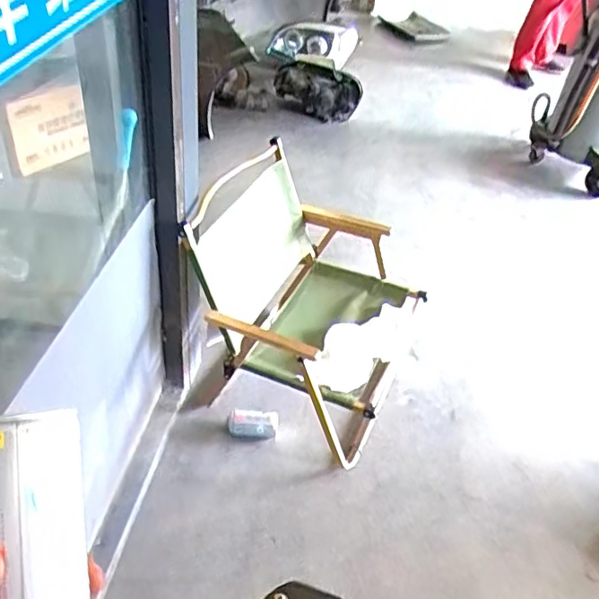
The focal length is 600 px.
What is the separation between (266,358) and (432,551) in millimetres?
623

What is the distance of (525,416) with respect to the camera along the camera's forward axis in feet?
6.05

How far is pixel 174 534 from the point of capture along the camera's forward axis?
1.43 meters

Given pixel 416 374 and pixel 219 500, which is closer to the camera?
pixel 219 500

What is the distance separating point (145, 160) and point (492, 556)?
4.026 ft

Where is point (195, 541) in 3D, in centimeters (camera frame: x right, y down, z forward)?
(-24.9, 58.1, 143.5)

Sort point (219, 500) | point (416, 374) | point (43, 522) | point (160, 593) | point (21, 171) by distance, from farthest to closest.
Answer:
1. point (21, 171)
2. point (416, 374)
3. point (219, 500)
4. point (160, 593)
5. point (43, 522)

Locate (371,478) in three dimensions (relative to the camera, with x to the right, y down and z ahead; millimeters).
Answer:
(190, 471, 1572)

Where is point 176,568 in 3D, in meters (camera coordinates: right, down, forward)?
(-0.285, 0.622, 1.383)

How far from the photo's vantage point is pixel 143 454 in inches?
60.49

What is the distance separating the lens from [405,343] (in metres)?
1.76

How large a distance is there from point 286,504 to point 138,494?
364 millimetres

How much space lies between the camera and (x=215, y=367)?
5.858 ft

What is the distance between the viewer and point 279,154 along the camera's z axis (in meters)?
1.62

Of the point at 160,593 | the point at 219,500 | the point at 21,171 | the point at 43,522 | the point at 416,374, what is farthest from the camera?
the point at 21,171

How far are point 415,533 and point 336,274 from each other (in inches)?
28.77

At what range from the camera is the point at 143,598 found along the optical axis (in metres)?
1.30

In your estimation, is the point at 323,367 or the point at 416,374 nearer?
the point at 323,367

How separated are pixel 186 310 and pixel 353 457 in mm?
589

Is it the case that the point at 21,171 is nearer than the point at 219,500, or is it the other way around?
the point at 219,500

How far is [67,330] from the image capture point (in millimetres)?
1177

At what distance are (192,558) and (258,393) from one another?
46.2cm

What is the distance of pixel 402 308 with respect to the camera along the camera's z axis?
170.4 centimetres
